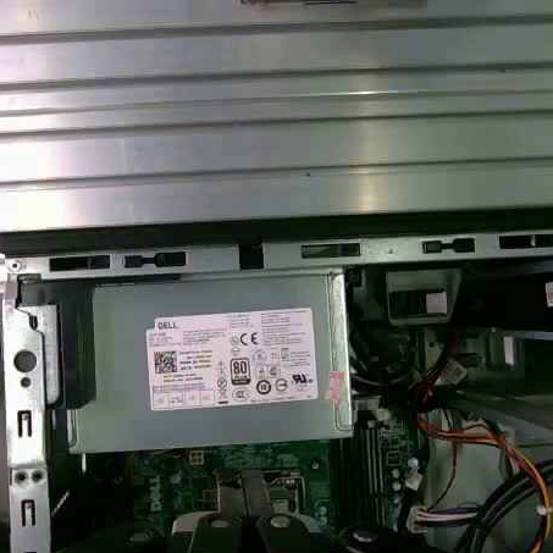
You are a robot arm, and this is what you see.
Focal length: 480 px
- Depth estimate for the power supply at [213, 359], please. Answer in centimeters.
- 22.3cm
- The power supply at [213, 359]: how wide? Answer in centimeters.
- 7.6cm
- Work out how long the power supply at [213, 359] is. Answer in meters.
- 0.116m
